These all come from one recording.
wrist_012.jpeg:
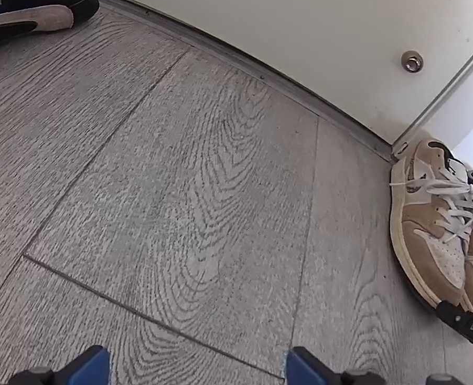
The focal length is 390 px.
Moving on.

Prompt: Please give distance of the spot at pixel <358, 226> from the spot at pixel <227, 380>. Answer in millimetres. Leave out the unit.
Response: 240

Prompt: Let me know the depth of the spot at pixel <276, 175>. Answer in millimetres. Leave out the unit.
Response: 392

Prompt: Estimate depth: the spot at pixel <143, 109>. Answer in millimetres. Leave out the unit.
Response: 364

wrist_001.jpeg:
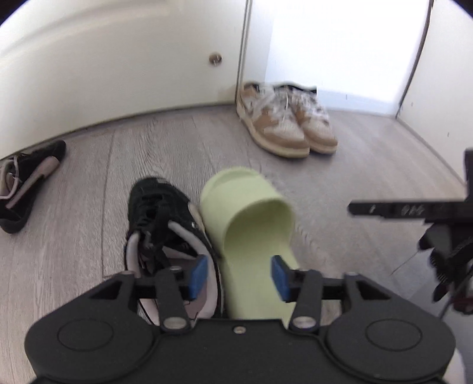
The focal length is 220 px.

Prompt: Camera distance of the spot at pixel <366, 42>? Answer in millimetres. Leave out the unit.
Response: 490

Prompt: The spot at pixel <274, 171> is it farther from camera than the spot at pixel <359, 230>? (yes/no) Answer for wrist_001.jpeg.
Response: Yes

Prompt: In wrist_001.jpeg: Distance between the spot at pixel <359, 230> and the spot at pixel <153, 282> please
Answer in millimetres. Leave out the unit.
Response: 345

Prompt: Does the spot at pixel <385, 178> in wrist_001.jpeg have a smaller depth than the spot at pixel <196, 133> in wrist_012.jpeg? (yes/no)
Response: No

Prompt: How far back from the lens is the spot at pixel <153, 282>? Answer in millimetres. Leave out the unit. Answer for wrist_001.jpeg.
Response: 86

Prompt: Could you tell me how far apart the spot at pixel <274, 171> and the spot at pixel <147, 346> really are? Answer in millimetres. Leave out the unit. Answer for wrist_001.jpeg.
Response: 385

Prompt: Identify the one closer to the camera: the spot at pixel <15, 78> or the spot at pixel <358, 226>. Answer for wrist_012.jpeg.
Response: spot at pixel <15, 78>

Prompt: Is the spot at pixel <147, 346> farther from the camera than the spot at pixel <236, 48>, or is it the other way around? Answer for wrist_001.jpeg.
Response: spot at pixel <236, 48>

